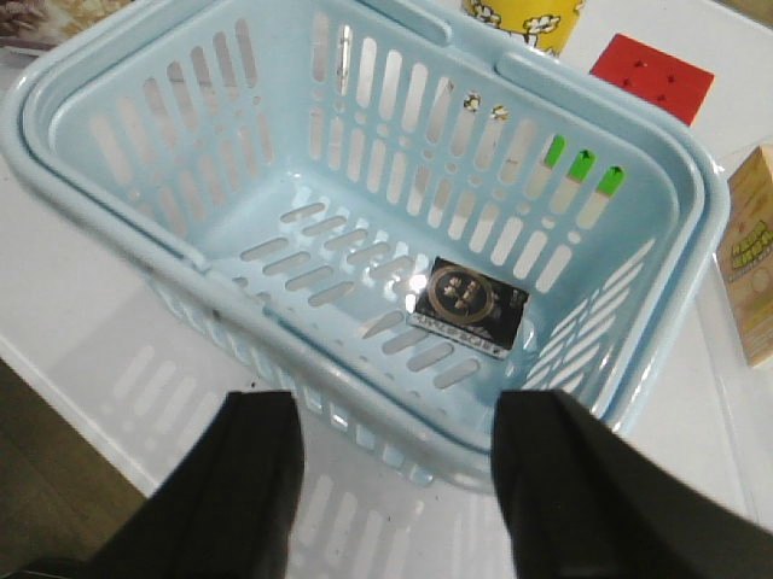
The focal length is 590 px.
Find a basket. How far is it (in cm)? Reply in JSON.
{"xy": [283, 157], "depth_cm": 48.0}
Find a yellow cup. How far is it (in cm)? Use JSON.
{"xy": [544, 23], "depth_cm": 46.9}
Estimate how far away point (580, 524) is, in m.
0.079
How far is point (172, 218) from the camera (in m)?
0.408
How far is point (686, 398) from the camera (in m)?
0.437
